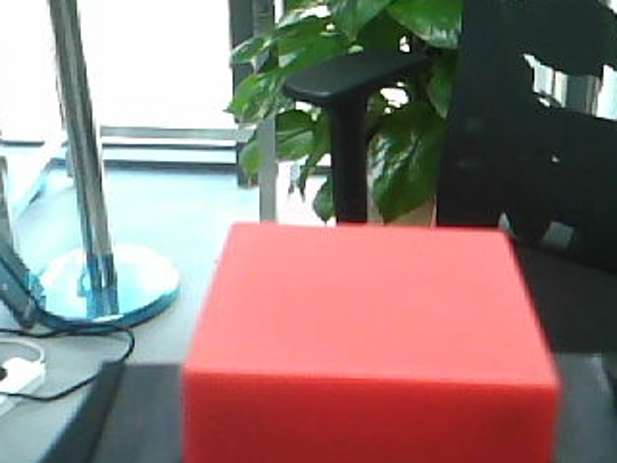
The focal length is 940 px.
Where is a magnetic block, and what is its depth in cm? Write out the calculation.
Pixel: (371, 387)
Edges: (185, 439), (550, 439)
Size in pixels = 550 - 185 = 365 px
Actual size ≈ 3.0 cm
Distance = focal length × actual size / size in pixels = 940 × 3.0 / 365 = 7.7 cm
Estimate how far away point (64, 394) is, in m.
1.632
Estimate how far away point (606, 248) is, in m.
1.216
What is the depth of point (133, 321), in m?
1.823
